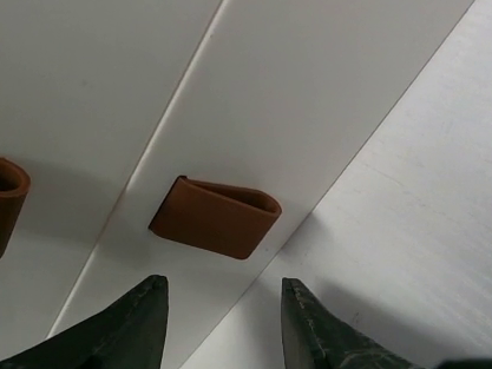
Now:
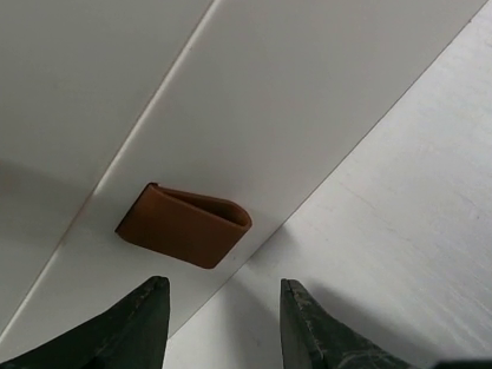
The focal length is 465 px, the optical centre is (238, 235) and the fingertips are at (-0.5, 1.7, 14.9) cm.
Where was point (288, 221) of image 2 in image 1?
[317, 206]
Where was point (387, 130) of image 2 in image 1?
[409, 106]
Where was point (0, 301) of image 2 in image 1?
[42, 302]
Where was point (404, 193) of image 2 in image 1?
[432, 167]
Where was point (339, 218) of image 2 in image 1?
[368, 199]
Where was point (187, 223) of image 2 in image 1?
[218, 214]
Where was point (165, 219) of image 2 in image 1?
[196, 212]
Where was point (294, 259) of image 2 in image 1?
[325, 246]
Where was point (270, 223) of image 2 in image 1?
[300, 209]
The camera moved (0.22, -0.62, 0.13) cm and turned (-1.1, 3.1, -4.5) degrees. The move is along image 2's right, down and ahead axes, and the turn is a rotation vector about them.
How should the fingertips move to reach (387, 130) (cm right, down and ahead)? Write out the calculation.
Same point in image 1: (409, 106)
Lens distortion: small
Corrected for the turn = (409, 106) rotated by (1.1, -3.1, 4.5) degrees = (392, 112)
Disparity in y = 112 - 130 = -18 px
Pixels from centre = 112 - 235 = -123 px
Depth = (focal length × move down - pixels from centre × move ahead) / disparity = (465 × (-0.62) - (-123) × 0.13) / (-18) = (-288.3 - (-15.99)) / (-18) = -272.31 / (-18) = 15.1 cm
Right of the camera = (x - centre x) × depth / focal length = (387 - 238) × 15.1 / 465 = 4.8 cm
Down from the camera = (y - centre y) × depth / focal length = (130 - 235) × 15.1 / 465 = -3.4 cm
From the fingertips = (right, down, depth) - fingertips = (4.8, -3.4, 15.1) - (-0.5, 1.7, 14.9) = (5.3, -5.1, 0.2) cm
Is that point where the fingertips would close? no
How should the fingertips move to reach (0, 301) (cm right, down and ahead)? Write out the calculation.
Same point in image 1: (42, 302)
Lens distortion: small
Corrected for the turn = (42, 302) rotated by (1.1, -3.1, 4.5) degrees = (8, 278)
Disparity in y = 278 - 301 = -23 px
Pixels from centre = 278 - 235 = 43 px
Depth = (focal length × move down - pixels from centre × move ahead) / disparity = (465 × (-0.62) - 43 × 0.13) / (-23) = (-288.3 - 5.59) / (-23) = -293.89 / (-23) = 12.8 cm
Right of the camera = (x - centre x) × depth / focal length = (0 - 238) × 12.8 / 465 = -6.6 cm
Down from the camera = (y - centre y) × depth / focal length = (301 - 235) × 12.8 / 465 = 1.8 cm
From the fingertips = (right, down, depth) - fingertips = (-6.6, 1.8, 12.8) - (-0.5, 1.7, 14.9) = (-6.1, 0.1, -2.1) cm
Is that point where the fingertips would close? no
